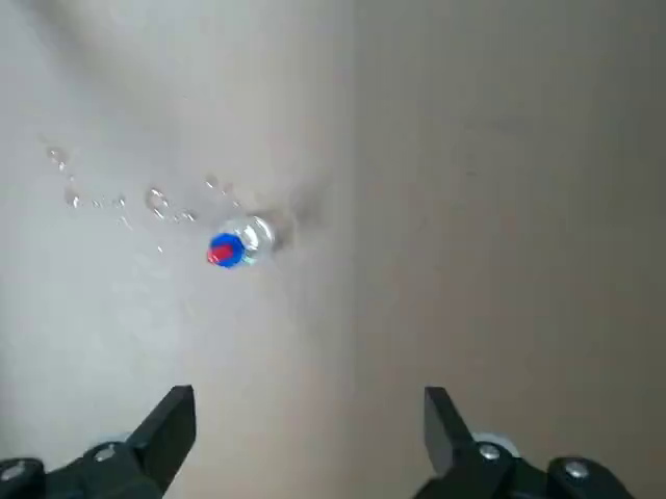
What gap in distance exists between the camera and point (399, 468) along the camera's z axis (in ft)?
1.795

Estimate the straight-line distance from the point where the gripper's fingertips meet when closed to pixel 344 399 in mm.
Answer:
411

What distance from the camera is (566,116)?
458 millimetres

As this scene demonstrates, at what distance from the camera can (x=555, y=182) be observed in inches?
18.51

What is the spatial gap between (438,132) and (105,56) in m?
0.422

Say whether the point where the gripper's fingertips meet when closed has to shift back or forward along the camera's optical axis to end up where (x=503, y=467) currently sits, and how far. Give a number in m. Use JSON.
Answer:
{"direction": "back", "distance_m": 0.065}

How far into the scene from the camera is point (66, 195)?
1.750ft

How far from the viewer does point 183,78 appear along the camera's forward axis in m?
0.494

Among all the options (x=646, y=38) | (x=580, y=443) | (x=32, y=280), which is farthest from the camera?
(x=32, y=280)

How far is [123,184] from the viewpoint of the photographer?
0.523 metres

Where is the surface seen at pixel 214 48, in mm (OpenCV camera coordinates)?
(-144, -246, 484)

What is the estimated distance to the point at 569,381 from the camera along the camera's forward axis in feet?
1.657

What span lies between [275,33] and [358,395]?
0.466m

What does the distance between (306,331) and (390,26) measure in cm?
38.4

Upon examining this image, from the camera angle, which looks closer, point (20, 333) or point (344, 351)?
point (344, 351)

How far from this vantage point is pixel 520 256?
48.7 cm

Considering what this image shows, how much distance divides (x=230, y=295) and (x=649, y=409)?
0.550 m

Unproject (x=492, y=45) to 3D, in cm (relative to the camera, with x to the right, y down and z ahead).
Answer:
(18.0, -23.4, 45.4)

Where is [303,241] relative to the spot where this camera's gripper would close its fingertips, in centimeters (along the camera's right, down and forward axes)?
(-3.1, -6.7, 35.5)

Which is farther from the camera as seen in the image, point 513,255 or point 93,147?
point 93,147

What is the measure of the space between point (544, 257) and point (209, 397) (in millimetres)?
477

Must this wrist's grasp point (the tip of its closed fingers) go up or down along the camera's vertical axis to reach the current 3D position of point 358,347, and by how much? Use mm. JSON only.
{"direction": "down", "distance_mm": 71}

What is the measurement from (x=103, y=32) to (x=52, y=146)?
16.0 centimetres

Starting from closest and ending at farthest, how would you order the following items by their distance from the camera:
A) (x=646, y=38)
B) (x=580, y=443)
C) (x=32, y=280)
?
(x=646, y=38) → (x=580, y=443) → (x=32, y=280)

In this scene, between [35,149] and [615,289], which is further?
[35,149]

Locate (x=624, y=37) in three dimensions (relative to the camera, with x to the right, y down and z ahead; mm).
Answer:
(319, -235, 440)

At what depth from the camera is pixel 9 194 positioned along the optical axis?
1.775 ft
